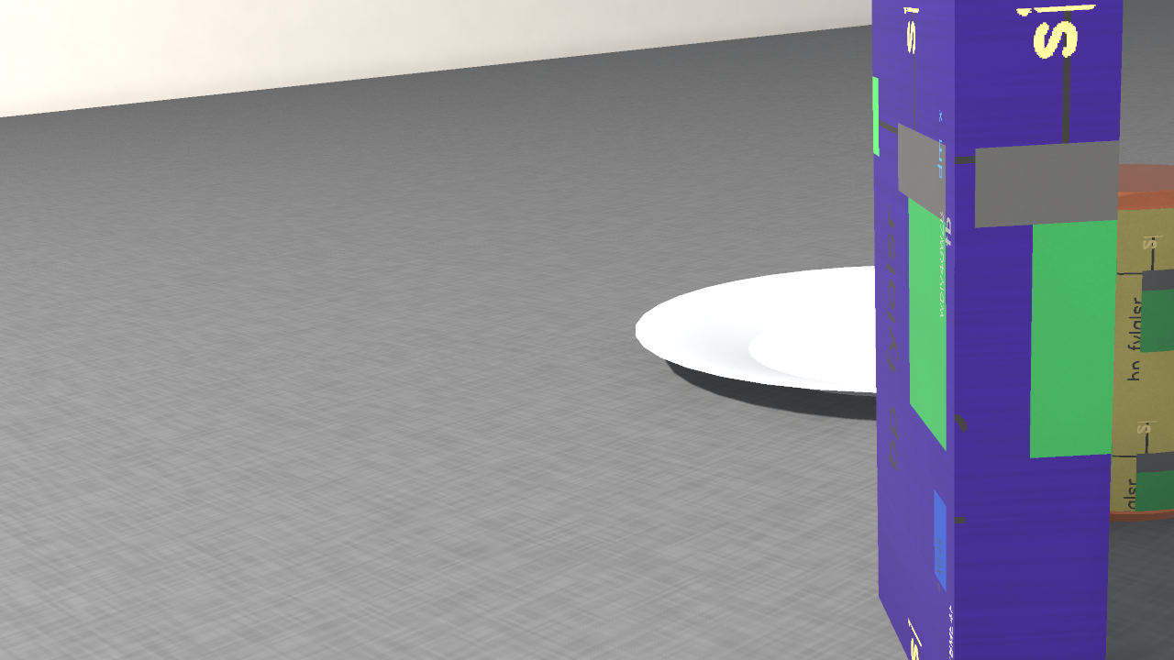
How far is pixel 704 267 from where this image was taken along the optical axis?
0.954 m

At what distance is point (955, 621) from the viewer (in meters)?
0.347

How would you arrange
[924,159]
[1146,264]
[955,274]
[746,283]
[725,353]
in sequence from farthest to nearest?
[746,283] > [725,353] > [1146,264] > [924,159] > [955,274]

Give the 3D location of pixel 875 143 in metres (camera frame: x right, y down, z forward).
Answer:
(0.079, -0.051, 0.412)

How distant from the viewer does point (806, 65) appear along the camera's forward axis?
2.740m

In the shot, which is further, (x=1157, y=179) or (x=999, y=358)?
(x=1157, y=179)

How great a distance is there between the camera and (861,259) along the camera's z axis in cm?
94.9

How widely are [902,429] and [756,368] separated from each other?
0.277 meters

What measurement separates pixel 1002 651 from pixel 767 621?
0.098 meters

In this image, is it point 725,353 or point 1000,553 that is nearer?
point 1000,553

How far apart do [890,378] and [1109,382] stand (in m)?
0.082

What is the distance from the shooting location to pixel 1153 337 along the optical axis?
1.561ft

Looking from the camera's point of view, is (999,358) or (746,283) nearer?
(999,358)

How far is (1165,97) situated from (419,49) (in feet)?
5.788

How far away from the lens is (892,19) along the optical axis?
1.244 feet

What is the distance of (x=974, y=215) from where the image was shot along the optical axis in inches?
12.80

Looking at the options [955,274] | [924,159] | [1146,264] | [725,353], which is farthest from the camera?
[725,353]

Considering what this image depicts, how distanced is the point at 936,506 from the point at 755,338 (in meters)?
0.391

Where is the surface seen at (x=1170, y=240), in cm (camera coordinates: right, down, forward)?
(18.3, -2.8, 46.9)

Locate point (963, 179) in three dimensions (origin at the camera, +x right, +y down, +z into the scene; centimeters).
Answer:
(8.1, -3.3, 32.3)

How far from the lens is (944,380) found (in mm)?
344

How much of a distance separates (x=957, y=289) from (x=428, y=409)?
1.240 ft

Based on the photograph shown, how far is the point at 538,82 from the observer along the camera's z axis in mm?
2713
